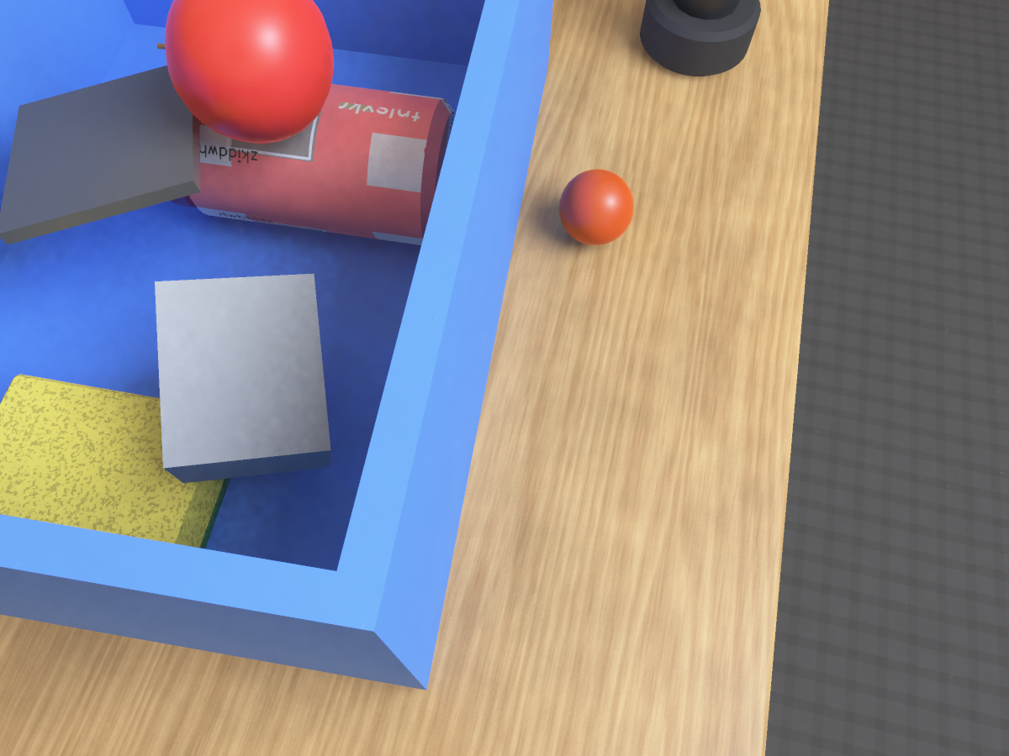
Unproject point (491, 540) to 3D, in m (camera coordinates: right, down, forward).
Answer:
(-0.006, 0.079, 0.376)

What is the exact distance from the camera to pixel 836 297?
149.5cm

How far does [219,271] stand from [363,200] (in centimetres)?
10.6

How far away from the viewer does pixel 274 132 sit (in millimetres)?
353

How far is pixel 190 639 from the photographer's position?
1.013 ft

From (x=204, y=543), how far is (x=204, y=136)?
20.4cm

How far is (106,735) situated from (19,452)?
0.13 metres

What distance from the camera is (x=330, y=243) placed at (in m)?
0.45

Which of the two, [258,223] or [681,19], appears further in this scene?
[681,19]

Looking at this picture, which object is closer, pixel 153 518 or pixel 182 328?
pixel 182 328

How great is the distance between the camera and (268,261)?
445mm

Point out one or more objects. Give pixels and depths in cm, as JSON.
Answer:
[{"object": "jar", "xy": [335, 168], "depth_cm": 39.0}, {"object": "ball", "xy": [596, 207], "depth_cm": 42.1}]

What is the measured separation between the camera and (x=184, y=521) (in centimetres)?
34.2

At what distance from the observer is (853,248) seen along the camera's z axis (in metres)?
1.55

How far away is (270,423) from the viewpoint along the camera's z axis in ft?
1.03

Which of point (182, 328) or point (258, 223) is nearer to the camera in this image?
point (182, 328)

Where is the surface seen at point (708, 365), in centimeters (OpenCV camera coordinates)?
(11.1, -0.7, 42.1)

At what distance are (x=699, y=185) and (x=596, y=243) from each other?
9.0 centimetres
